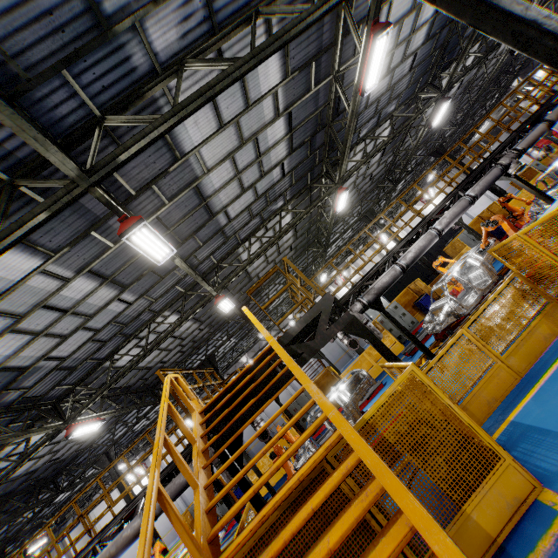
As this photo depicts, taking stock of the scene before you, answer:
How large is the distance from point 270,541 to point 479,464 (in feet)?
10.5

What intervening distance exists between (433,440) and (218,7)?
28.2 ft

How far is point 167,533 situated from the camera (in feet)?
94.0

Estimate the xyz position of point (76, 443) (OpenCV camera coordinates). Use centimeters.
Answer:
(-1157, 938, 1592)

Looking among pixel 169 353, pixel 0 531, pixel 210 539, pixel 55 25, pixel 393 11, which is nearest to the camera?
pixel 210 539

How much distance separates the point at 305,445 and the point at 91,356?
8.81 metres

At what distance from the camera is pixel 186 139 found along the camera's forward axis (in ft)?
22.6

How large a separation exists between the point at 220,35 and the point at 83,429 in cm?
1426

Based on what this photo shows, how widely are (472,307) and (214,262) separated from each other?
10.9 metres

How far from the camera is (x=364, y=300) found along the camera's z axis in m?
9.85

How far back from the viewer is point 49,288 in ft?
23.5

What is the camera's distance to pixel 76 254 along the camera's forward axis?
7.00m

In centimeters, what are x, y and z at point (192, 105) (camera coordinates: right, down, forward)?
(-158, -314, 507)

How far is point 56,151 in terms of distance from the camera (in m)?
4.08

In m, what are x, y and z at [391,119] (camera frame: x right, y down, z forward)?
(5.63, -8.04, 14.02)

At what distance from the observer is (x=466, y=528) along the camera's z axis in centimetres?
383

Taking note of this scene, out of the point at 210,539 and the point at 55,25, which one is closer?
the point at 210,539

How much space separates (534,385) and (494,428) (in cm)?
119

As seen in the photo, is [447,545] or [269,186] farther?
[269,186]

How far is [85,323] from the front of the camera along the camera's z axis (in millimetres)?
9008

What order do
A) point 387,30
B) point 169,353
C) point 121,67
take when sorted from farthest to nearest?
point 169,353, point 387,30, point 121,67

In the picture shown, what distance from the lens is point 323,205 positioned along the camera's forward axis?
15.8 meters

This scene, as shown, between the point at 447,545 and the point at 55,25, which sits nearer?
the point at 447,545
